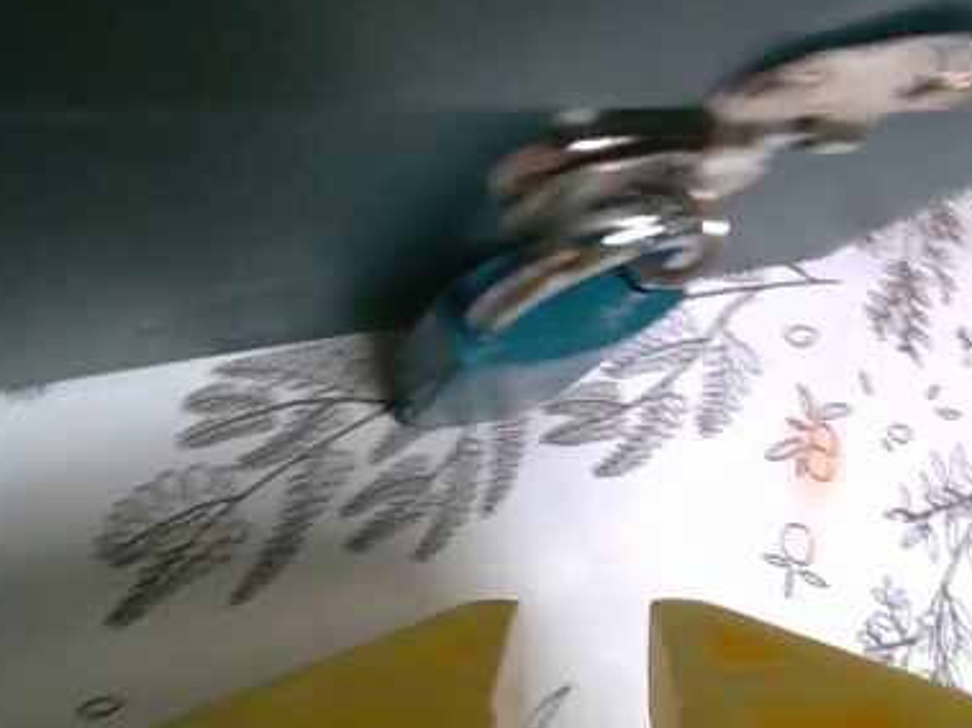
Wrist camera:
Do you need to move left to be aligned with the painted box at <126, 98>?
yes
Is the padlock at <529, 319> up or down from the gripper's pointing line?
up
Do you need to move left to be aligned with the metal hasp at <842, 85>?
no
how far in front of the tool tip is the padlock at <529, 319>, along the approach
8 millimetres
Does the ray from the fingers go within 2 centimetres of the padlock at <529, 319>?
no
